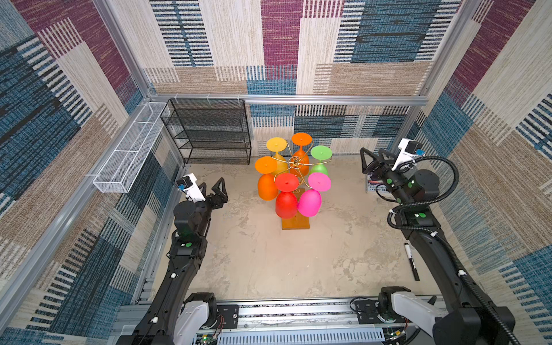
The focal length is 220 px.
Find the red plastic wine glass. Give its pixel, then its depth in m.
(286, 204), 0.758 m
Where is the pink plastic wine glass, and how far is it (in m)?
(309, 205), 0.784 m
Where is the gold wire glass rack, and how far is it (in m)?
(296, 222), 0.961 m
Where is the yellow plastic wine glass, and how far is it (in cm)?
(277, 144), 80.6 cm
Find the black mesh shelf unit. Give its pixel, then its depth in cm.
(204, 131), 112.6 cm
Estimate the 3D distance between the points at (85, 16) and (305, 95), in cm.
78.4
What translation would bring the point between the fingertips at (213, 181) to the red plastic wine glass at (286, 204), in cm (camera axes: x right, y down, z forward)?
25.4, 8.1, -0.2
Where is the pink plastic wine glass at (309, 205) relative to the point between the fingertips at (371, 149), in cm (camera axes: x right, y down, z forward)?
-18.6, 19.1, 8.3
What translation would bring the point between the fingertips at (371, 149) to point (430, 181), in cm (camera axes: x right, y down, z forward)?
7.0, 10.0, -17.3
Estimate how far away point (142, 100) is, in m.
0.93
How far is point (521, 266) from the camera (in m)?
0.60
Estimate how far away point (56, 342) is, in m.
0.55
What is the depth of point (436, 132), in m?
0.91
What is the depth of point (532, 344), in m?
0.59
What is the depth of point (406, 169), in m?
0.61
